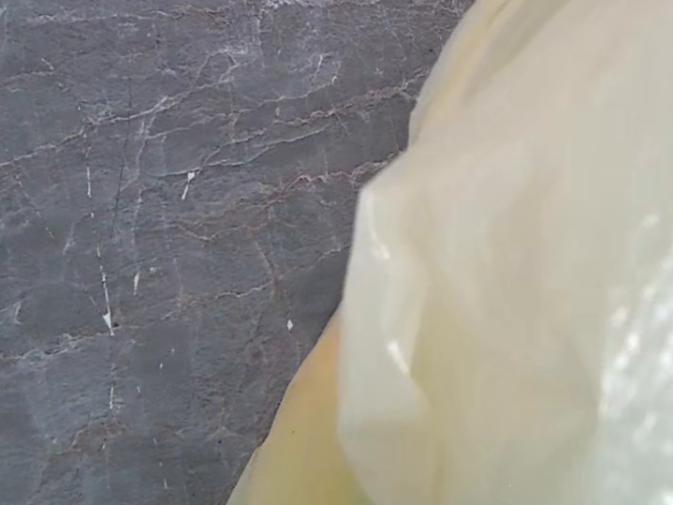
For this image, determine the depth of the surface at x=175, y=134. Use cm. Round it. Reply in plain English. Close to 22cm.
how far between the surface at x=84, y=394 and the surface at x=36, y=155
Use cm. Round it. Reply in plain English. About 7cm.
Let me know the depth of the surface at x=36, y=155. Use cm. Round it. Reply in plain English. I'd say 22cm.
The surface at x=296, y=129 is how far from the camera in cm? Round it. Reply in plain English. That's 21cm.
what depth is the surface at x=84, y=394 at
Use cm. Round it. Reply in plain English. 21cm or so.
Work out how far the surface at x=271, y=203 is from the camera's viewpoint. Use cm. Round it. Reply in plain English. Roughly 21cm from the viewpoint.
